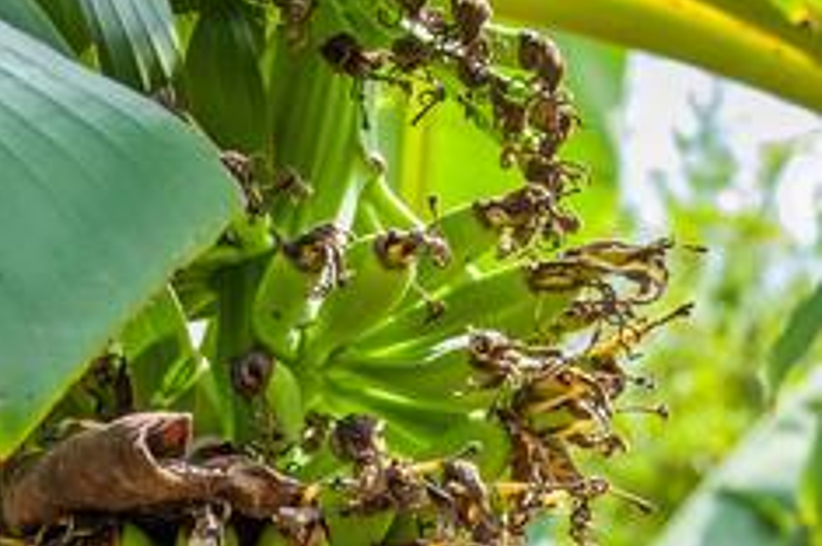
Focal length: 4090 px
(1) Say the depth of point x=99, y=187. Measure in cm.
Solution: Approximately 155.1 centimetres
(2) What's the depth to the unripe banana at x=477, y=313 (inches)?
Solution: Approximately 72.2 inches
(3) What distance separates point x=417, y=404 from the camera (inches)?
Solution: Approximately 72.3 inches
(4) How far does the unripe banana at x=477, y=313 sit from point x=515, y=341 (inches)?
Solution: Approximately 1.0 inches
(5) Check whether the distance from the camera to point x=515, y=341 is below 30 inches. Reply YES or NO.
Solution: NO
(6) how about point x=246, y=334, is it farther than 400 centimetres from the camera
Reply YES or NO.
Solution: NO
